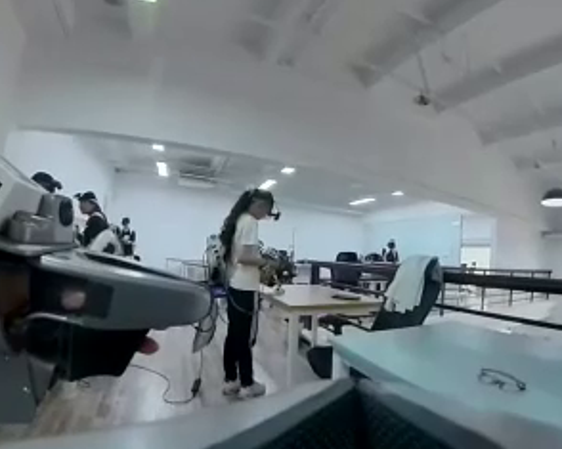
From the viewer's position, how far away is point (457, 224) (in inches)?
216.97

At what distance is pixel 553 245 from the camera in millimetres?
4961

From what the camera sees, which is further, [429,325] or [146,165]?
[146,165]

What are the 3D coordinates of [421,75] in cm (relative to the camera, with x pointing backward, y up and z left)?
(-358.8, 222.0, -190.3)

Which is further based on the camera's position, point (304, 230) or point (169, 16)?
point (304, 230)

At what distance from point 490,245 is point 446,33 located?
4613mm

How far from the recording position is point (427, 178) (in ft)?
14.008

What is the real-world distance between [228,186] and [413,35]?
5.404 meters

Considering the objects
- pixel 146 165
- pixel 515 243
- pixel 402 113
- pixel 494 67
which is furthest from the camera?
pixel 146 165

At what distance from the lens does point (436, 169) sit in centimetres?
435.0

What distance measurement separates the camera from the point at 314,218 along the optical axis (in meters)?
6.418

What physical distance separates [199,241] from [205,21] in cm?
489.5

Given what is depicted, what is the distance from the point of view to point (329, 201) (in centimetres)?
622.0

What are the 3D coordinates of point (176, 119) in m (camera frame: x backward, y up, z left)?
(-3.193, 1.145, 1.177)

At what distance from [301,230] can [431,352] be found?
548.8 cm

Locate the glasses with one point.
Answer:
(503, 379)

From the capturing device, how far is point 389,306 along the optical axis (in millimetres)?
1835

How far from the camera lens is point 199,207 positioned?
23.540 ft
